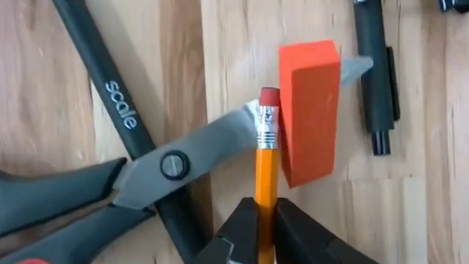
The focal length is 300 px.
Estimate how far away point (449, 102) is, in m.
0.120
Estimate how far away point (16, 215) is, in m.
0.103
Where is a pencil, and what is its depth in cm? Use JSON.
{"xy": [268, 127], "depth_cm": 9.5}
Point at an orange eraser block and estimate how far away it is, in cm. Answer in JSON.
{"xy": [310, 61], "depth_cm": 8.7}
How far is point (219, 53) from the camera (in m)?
0.115
